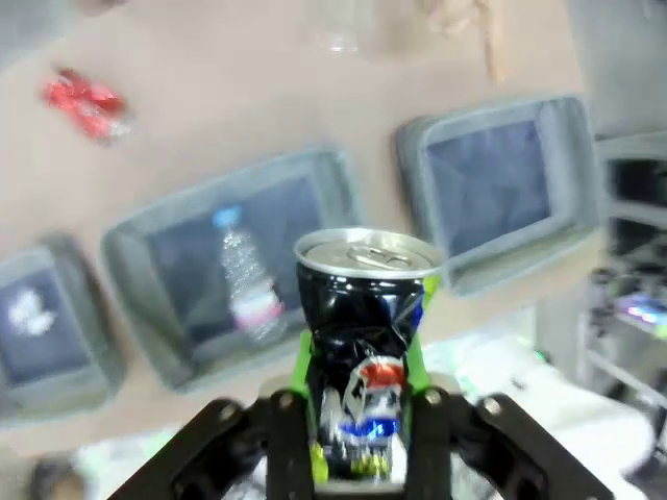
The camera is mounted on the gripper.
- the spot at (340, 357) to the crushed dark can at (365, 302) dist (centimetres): 2.2
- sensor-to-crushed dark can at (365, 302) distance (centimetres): 12.6
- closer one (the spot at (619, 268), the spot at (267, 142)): spot at (267, 142)
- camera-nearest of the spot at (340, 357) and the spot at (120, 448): spot at (340, 357)
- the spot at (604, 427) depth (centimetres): 41.1
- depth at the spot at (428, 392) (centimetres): 10.9
